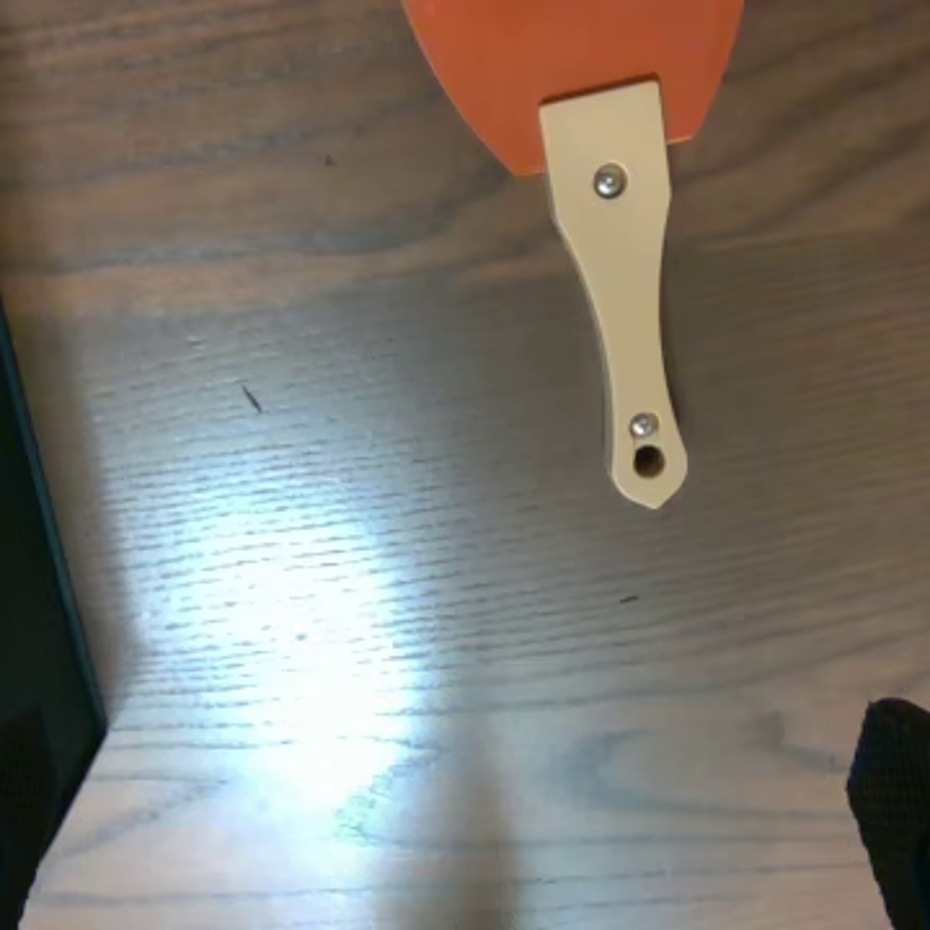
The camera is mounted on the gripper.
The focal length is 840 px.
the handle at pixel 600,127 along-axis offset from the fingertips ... 0.178 meters
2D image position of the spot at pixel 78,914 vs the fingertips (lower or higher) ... lower
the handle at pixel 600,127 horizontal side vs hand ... right
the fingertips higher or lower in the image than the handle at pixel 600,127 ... lower
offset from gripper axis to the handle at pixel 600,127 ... right 0.041 meters, up 0.059 meters
